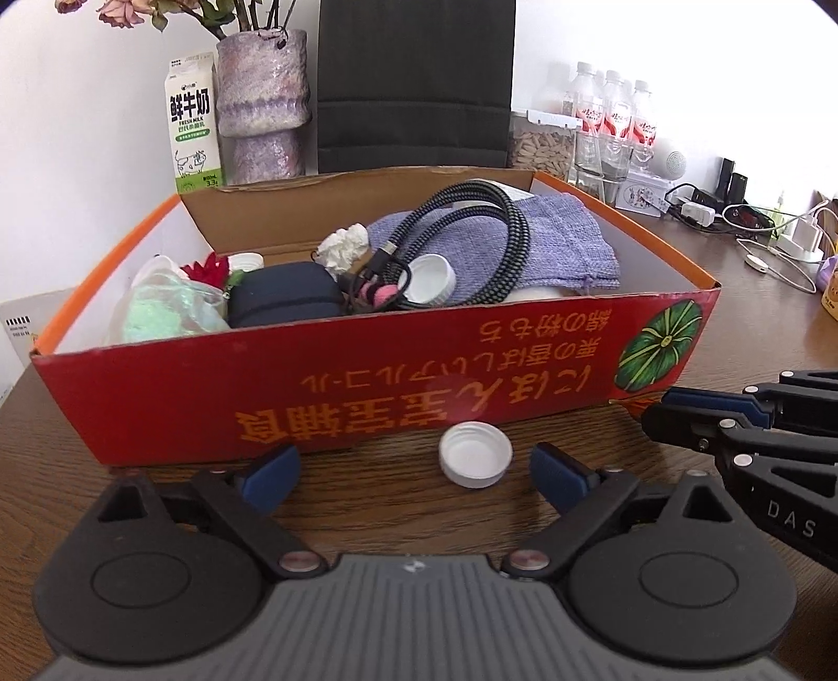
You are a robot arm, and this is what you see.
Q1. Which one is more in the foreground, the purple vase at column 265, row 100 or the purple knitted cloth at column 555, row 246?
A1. the purple knitted cloth

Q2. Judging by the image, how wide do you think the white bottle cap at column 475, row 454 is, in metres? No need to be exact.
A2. about 0.03 m

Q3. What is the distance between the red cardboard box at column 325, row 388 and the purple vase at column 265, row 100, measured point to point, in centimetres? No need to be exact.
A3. about 45 cm

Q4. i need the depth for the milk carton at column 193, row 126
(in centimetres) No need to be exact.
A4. about 42 cm

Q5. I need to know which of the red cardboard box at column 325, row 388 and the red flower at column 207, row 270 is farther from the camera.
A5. the red flower

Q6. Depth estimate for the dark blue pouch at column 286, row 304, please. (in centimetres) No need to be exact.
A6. about 20 cm

